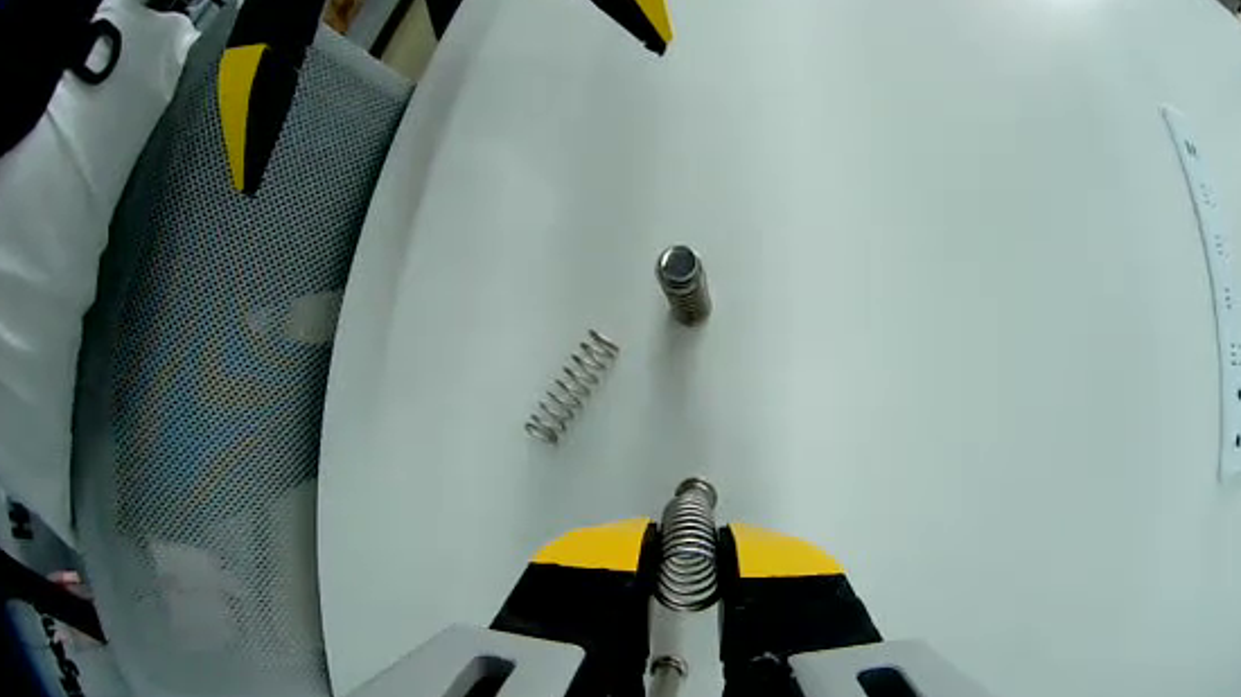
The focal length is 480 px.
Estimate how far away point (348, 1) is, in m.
1.157
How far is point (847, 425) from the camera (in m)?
0.186
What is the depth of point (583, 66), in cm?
24.9
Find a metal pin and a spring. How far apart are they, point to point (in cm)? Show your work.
Metal pin: pixel (678, 271), depth ≈ 14.9 cm
Spring: pixel (596, 353), depth ≈ 20.4 cm
Gap across the image ≈ 4.7 cm
Depth gap = 20.4 − 14.9 = 5.5 cm
Total distance = √(gap across the image² + depth gap²) = √(4.7² + 5.5²) = 7.2 cm
